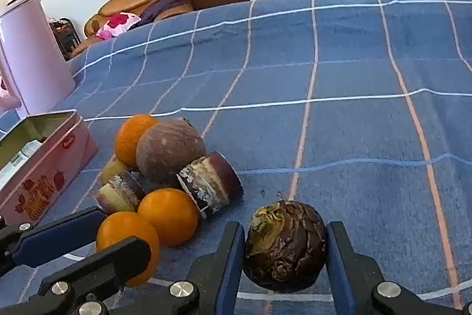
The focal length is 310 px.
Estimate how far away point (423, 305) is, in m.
0.068
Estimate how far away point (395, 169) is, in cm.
18.6
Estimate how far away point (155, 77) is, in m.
0.407
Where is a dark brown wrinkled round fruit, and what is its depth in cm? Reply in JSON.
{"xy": [284, 247], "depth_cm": 10.4}
